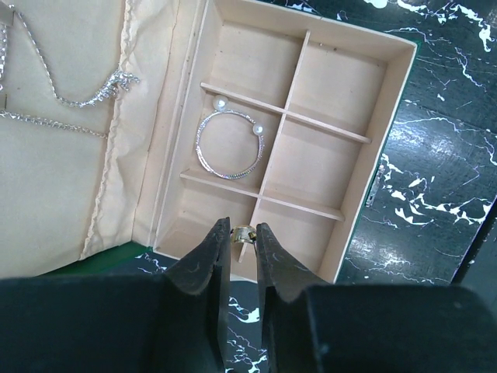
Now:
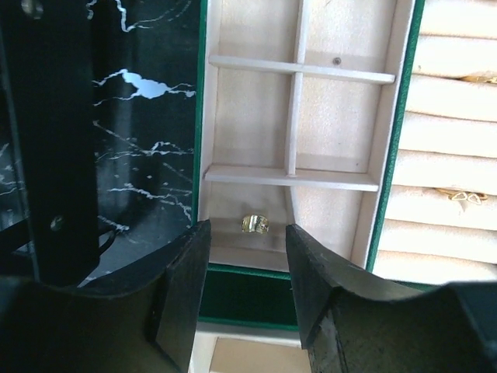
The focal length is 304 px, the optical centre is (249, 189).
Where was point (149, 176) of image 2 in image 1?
out of view
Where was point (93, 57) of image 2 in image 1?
out of view
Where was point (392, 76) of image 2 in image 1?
moved
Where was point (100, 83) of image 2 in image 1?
out of view
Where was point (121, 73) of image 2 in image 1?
out of view
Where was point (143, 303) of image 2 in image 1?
on the gripper
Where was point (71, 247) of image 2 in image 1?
out of view
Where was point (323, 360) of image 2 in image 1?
on the gripper
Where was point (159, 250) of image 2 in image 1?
on the gripper
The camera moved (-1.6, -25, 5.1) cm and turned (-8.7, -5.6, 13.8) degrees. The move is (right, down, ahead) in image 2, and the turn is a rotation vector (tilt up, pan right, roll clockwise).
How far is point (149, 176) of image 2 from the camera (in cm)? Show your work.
Same point in image 1: out of view, so can't triangulate
Depth ~ 19.9 cm
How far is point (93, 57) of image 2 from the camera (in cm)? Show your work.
Same point in image 1: out of view, so can't triangulate
Depth ~ 17.6 cm
